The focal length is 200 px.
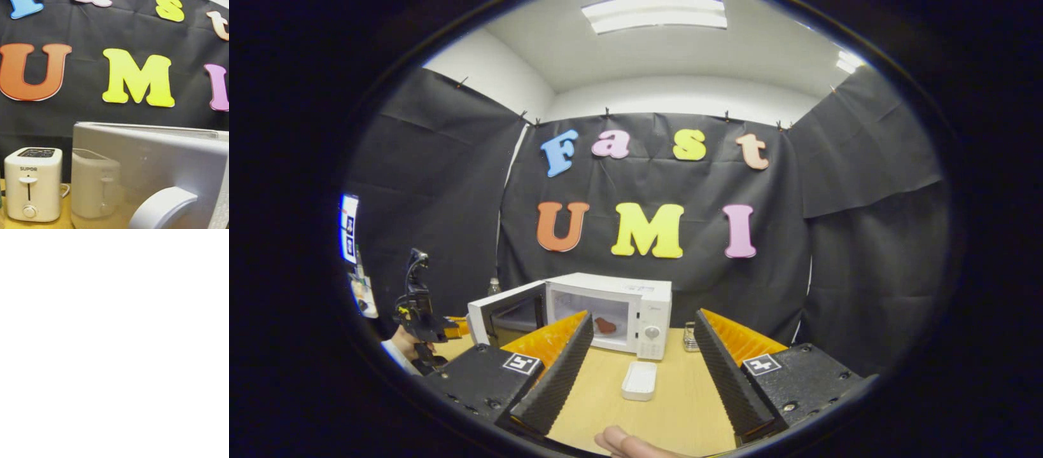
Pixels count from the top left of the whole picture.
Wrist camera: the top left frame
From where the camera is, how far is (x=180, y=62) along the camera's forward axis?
939 millimetres

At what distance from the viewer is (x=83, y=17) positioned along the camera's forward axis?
0.843 m

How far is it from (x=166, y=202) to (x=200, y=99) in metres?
0.917

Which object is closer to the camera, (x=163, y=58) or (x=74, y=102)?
(x=74, y=102)

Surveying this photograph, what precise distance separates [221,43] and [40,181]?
4.096ft

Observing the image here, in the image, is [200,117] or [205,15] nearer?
[200,117]

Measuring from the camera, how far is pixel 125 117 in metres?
0.839

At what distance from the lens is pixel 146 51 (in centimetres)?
90.8

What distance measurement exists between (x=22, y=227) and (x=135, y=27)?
1004 millimetres

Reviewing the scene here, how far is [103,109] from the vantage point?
81.8cm

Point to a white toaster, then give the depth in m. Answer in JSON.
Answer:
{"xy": [33, 183], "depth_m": 0.336}

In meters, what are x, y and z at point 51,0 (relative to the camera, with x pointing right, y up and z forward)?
(-0.279, 0.661, 0.806)

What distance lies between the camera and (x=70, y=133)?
2.496 feet

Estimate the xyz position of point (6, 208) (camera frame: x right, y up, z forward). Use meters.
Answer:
(-0.249, -0.242, 0.363)

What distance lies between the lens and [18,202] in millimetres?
325

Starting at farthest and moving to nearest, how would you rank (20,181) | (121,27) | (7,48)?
(121,27)
(7,48)
(20,181)

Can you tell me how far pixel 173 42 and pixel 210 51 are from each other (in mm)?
246

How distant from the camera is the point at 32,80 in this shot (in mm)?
743
